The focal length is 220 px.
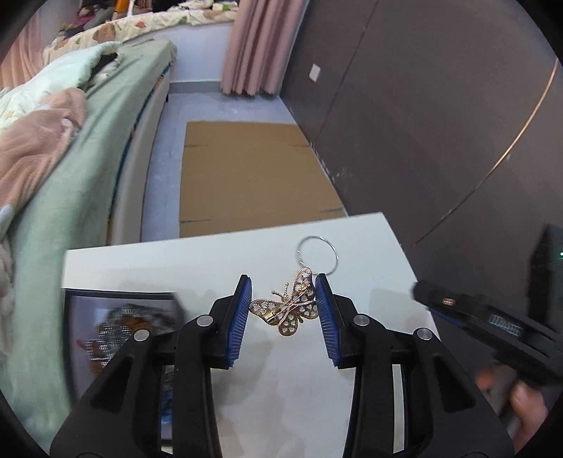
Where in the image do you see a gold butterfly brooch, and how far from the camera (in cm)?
[287,308], 14.0 cm

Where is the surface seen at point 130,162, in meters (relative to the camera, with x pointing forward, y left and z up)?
(0.477, 0.426, 0.176)

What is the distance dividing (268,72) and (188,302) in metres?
1.563

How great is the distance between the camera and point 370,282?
245mm

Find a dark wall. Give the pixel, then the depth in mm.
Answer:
(422, 123), 522 mm

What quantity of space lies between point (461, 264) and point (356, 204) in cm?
51.2

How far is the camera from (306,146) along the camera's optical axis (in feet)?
3.806

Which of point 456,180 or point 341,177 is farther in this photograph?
point 341,177

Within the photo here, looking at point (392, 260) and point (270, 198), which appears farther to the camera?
point (270, 198)

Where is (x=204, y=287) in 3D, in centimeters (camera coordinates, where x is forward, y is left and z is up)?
(19.7, 7.6, -6.0)

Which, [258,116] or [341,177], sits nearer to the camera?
[341,177]

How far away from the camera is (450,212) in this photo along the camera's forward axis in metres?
0.486

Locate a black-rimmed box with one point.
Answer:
[119, 327]

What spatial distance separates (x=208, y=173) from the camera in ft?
2.887

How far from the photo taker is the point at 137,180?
1.752 ft

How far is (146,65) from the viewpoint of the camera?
1.696 feet

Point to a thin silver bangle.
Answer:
(335, 254)

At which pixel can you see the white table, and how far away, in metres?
(158,267), 0.193 metres

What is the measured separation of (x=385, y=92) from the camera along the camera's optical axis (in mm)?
627

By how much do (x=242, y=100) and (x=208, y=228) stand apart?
107.7cm

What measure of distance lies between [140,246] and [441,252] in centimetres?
71.5

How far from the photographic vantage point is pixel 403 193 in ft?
2.123
